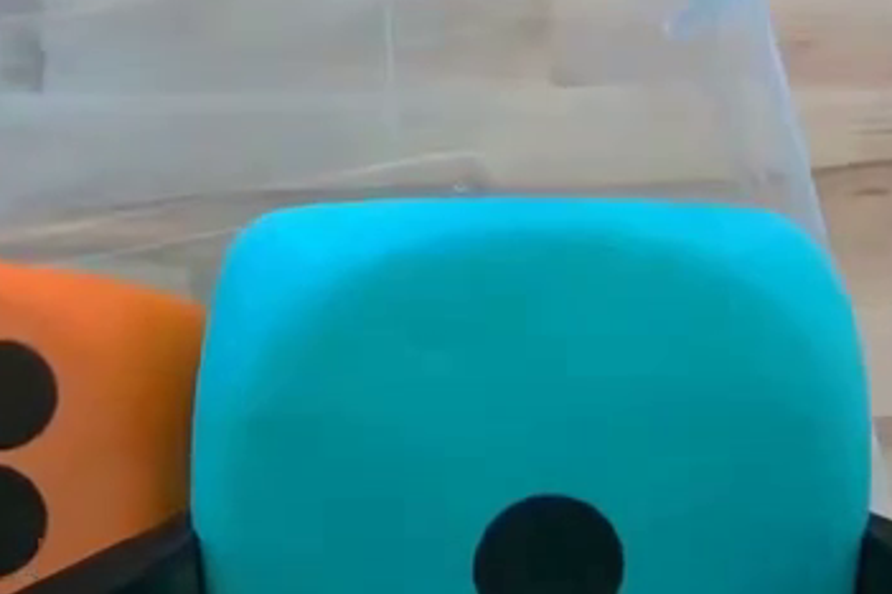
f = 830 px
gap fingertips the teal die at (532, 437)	2.3 cm
